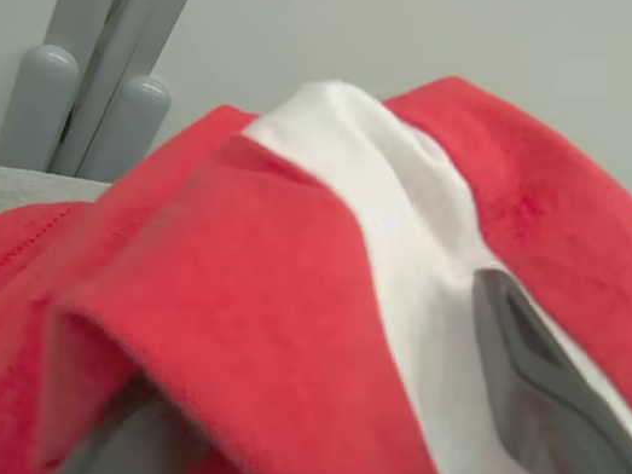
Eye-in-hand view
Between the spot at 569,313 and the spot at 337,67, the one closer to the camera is the spot at 569,313.
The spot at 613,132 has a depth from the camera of 621mm.
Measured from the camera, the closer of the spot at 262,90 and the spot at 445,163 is the spot at 445,163.
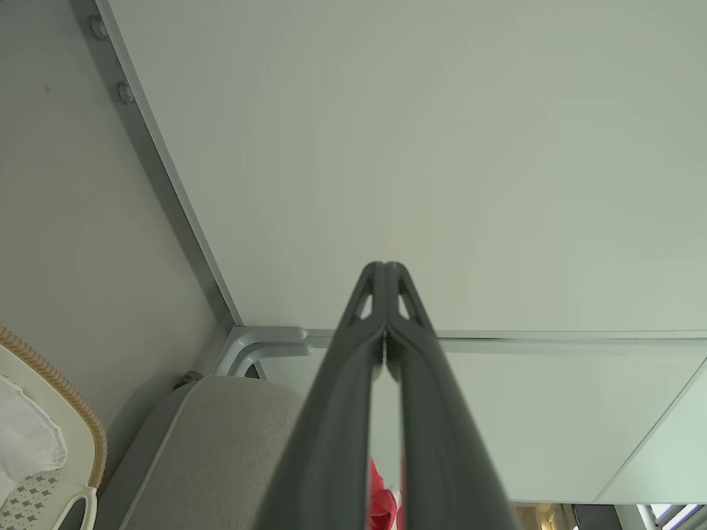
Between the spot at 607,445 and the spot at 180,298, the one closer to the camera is the spot at 180,298.
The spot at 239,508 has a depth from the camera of 500mm.
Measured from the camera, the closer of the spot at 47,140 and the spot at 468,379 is the spot at 47,140.
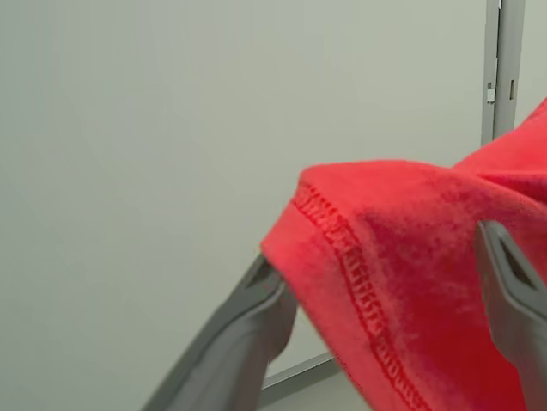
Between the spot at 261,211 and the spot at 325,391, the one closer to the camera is the spot at 261,211.
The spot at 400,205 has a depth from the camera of 99mm.
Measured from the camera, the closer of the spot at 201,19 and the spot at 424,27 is the spot at 201,19.
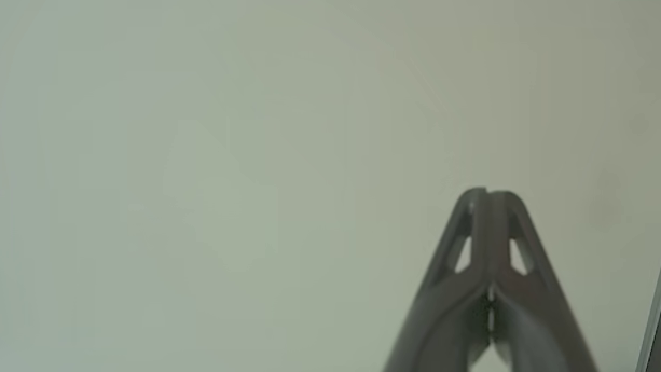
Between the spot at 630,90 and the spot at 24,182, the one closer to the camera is the spot at 630,90.
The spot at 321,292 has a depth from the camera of 858mm.
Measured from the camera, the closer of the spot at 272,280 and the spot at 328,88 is the spot at 328,88.
